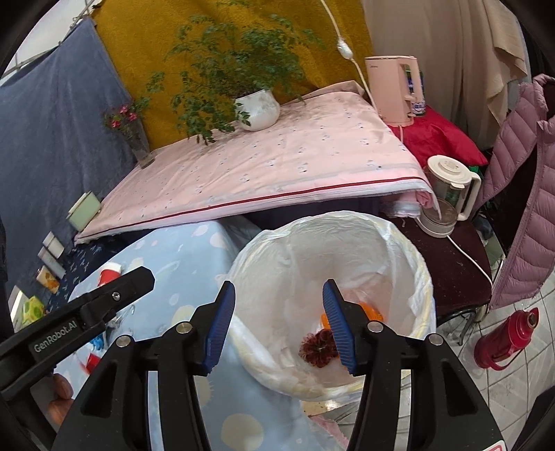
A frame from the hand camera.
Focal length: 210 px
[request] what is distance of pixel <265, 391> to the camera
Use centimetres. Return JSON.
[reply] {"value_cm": 18.9}
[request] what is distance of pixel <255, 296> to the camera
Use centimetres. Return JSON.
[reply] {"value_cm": 29.9}
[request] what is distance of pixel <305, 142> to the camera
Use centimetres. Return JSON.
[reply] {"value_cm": 49.5}
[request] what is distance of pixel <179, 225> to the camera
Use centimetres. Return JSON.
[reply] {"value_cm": 47.1}
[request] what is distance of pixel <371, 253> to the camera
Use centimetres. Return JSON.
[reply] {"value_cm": 31.0}
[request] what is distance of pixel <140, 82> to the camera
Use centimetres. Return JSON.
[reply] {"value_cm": 72.3}
